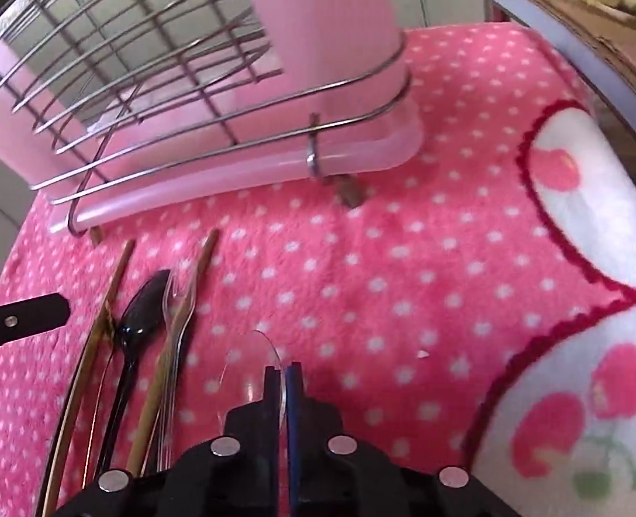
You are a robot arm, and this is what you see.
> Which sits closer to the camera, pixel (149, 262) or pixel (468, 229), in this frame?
Pixel (468, 229)
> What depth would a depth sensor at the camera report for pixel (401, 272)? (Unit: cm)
About 15 centimetres
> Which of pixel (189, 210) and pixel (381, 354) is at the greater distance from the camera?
Pixel (189, 210)
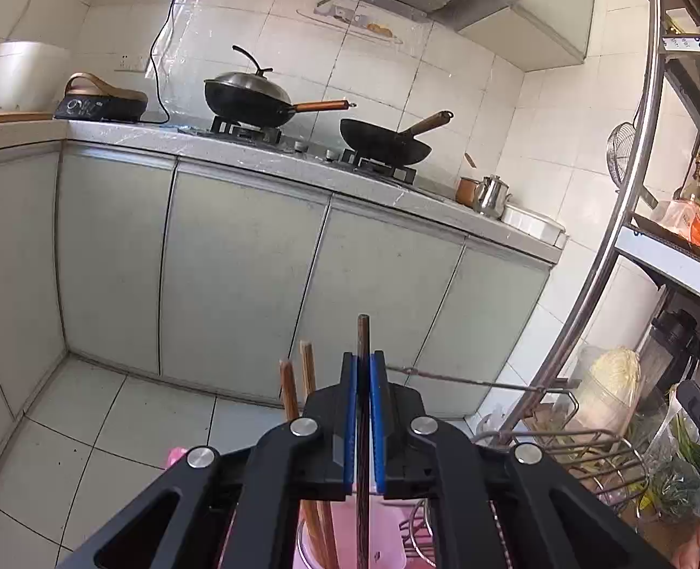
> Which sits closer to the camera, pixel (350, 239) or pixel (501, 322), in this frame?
Pixel (350, 239)
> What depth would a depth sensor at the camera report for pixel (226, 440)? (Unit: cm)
About 86 centimetres
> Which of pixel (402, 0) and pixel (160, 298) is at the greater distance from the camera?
Pixel (402, 0)
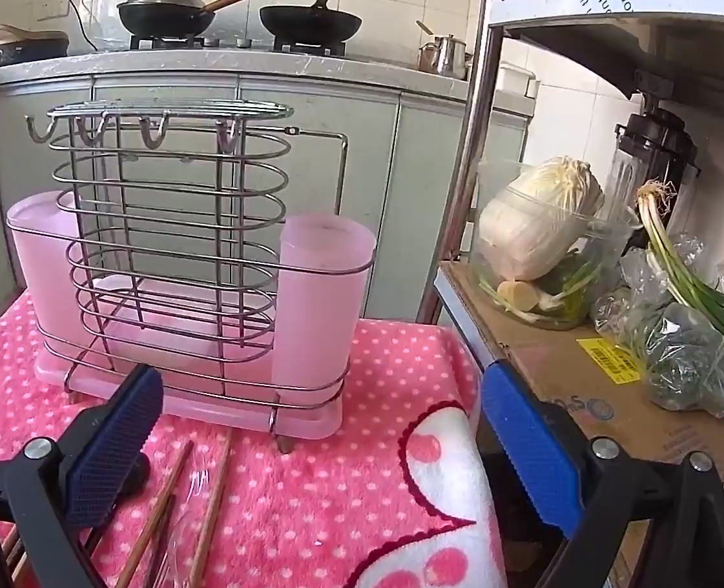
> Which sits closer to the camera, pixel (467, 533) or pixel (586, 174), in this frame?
Pixel (467, 533)
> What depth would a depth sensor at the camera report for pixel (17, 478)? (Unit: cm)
About 5 centimetres
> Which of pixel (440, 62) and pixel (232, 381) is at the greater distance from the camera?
Pixel (440, 62)
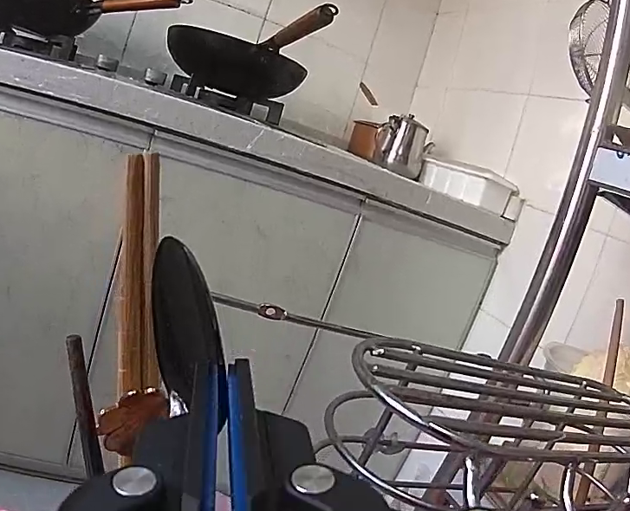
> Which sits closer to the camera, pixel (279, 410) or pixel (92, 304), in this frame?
Pixel (92, 304)
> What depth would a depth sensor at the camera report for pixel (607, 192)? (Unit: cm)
About 56 centimetres
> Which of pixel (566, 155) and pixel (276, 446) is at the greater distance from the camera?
Pixel (566, 155)
